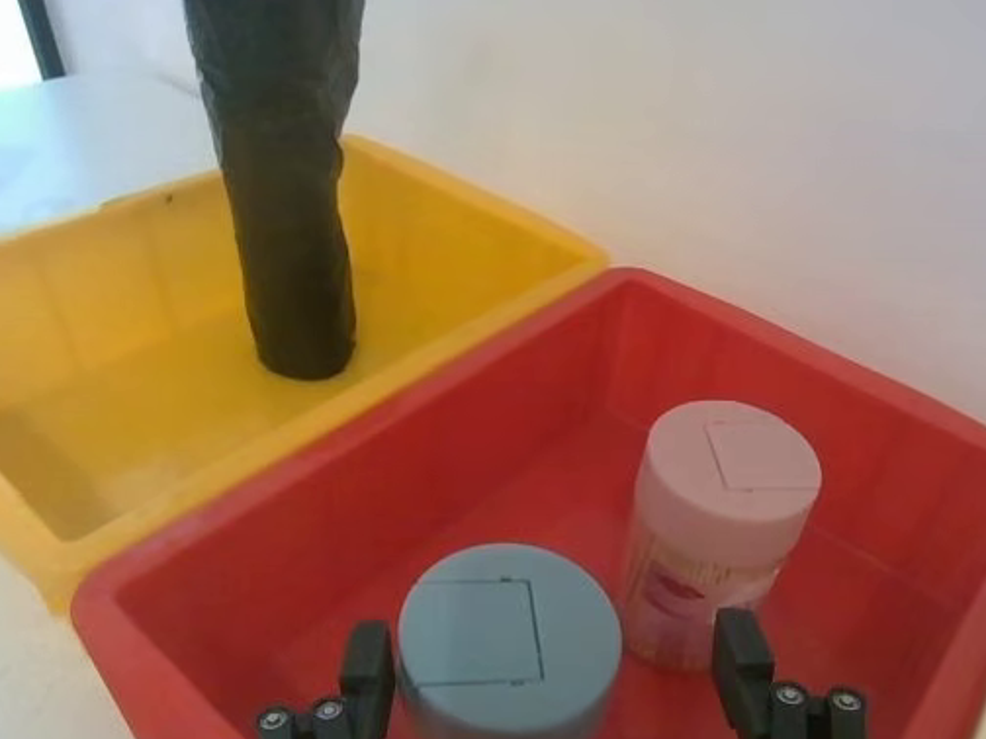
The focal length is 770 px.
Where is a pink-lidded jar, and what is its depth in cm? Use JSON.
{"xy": [724, 507], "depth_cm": 21.2}
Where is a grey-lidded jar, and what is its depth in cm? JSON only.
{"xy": [509, 650], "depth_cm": 16.2}
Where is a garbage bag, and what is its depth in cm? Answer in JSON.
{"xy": [288, 182], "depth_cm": 29.5}
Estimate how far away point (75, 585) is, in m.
0.197
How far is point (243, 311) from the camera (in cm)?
39.1
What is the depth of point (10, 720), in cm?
23.6
